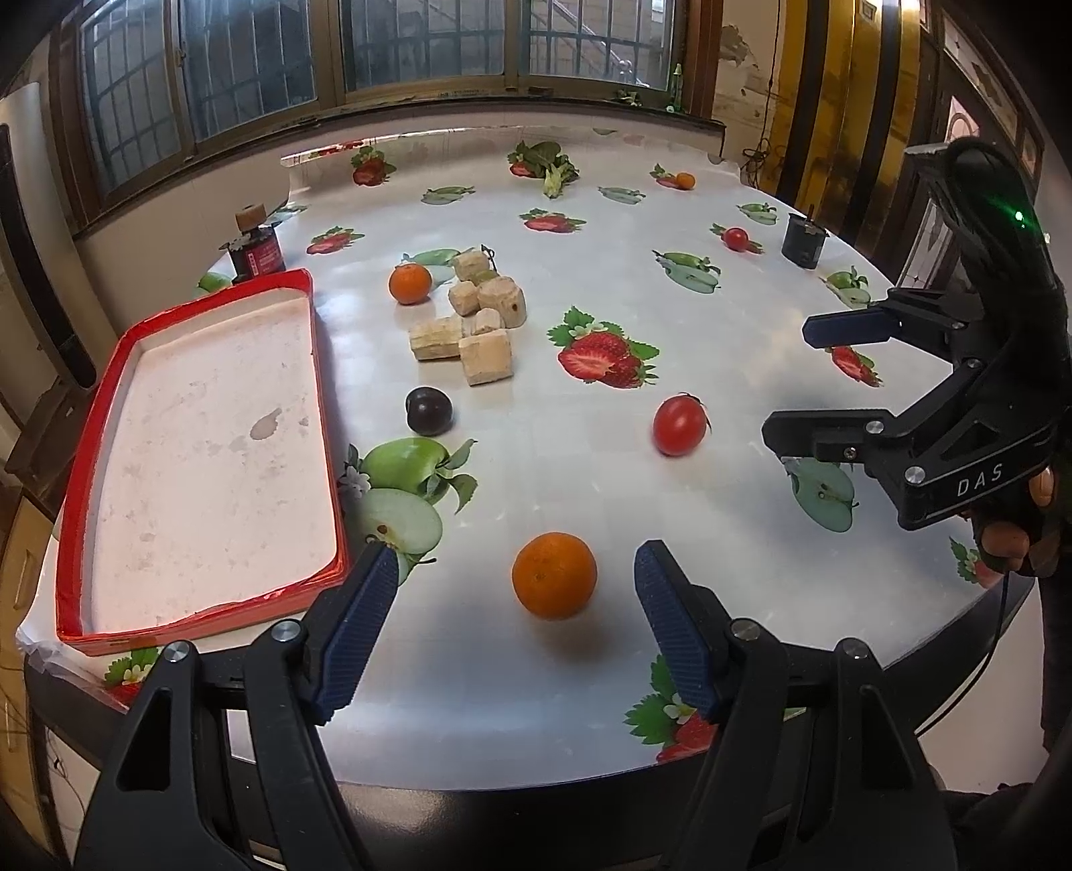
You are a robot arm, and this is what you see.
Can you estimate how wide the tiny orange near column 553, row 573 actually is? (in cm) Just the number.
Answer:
3.5
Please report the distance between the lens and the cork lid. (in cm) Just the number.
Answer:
31.5
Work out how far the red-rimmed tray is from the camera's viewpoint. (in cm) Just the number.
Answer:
18.1
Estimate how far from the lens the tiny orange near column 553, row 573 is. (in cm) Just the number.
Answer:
15.7
